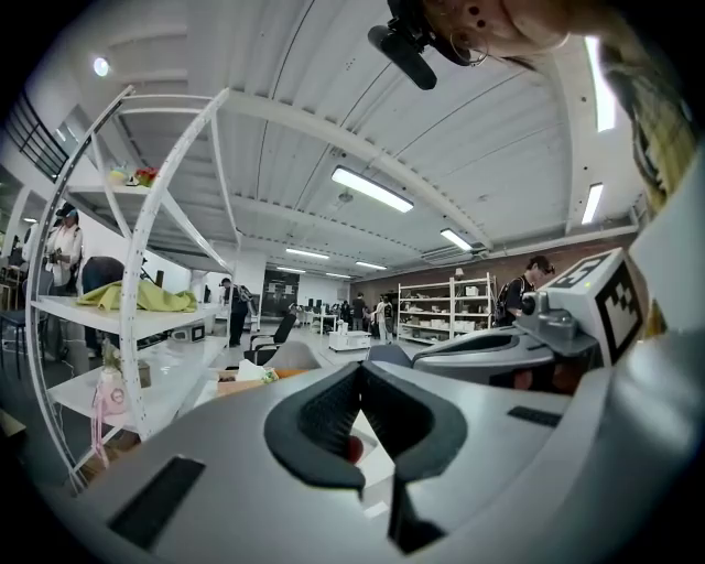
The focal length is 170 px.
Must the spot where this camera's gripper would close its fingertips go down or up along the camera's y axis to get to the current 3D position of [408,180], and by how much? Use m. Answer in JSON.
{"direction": "up", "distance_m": 1.300}

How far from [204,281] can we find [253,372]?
1.97m

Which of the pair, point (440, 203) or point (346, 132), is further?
point (440, 203)

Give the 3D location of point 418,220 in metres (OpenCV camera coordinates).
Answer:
(1.258, -1.184, 3.062)

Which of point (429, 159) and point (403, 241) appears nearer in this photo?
point (429, 159)

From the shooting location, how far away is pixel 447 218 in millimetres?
2835

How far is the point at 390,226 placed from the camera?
336.0 cm

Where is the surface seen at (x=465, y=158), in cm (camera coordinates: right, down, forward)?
(132.3, -146.6, 148.9)

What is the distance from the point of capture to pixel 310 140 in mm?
1488

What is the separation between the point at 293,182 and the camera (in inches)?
85.27

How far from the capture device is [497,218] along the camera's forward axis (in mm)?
2497

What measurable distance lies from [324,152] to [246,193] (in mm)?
1603

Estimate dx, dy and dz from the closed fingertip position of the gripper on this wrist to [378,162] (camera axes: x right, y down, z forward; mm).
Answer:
(255, -1358, 1483)

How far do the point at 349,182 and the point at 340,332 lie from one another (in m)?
3.27

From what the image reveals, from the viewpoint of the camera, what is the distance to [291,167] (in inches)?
74.40

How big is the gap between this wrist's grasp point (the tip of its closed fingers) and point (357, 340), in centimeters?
417.8

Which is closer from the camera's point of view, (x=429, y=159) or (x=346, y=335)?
(x=429, y=159)

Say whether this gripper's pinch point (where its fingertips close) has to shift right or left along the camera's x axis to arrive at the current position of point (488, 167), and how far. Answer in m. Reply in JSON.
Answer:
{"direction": "right", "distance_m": 1.703}

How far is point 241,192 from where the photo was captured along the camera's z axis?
226.6 cm

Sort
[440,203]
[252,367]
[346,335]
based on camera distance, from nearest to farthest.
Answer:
[252,367] → [440,203] → [346,335]

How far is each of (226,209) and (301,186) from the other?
147.1 cm

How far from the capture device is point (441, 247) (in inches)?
163.13

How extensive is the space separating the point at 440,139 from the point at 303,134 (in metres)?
1.47

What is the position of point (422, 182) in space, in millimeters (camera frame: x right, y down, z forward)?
(915, -1327, 1953)

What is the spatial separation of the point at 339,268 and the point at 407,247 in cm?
207.3

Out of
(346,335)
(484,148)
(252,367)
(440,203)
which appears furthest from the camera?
(346,335)

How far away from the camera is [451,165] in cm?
165.7
